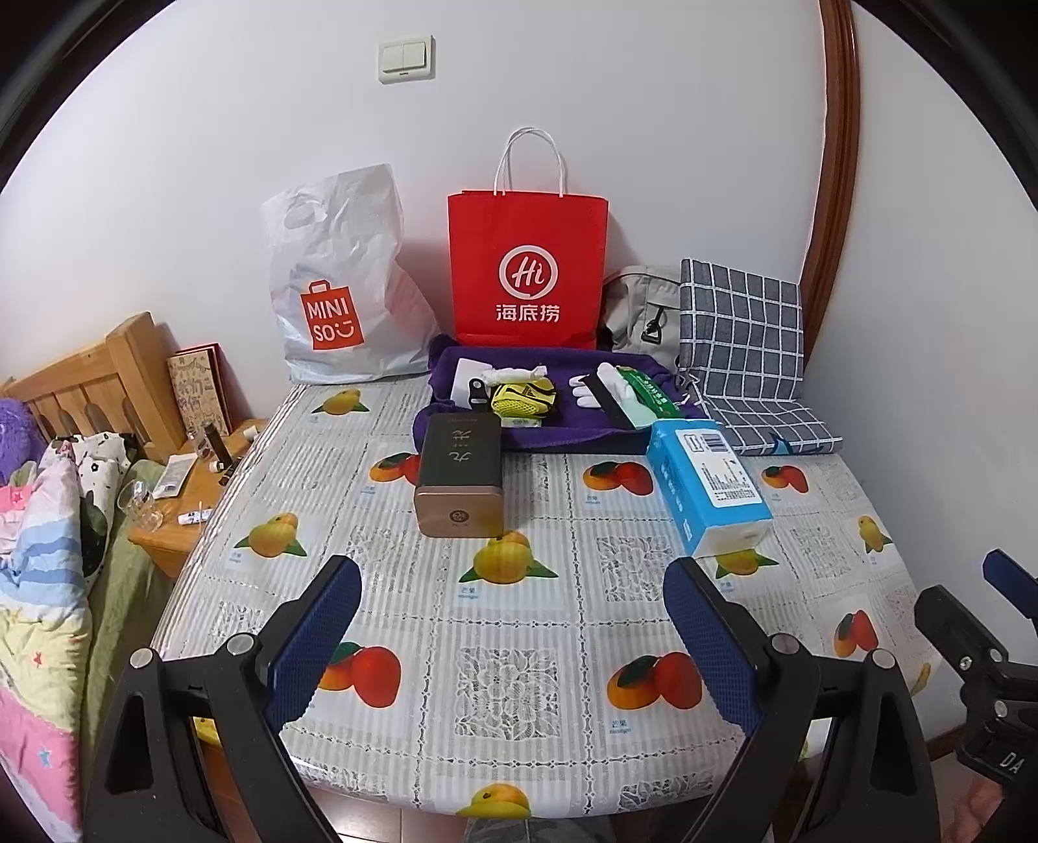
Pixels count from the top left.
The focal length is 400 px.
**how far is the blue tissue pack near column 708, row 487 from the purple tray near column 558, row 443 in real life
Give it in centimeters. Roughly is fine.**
roughly 17 cm

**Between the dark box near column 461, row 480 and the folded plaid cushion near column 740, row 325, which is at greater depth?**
The more distant is the folded plaid cushion.

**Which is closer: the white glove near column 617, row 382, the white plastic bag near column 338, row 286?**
The white plastic bag is closer.

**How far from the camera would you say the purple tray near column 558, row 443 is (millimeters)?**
Its depth is about 453 mm.

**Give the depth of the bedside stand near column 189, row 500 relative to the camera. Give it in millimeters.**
604 mm or so.

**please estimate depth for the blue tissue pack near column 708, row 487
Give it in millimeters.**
Looks like 362 mm.

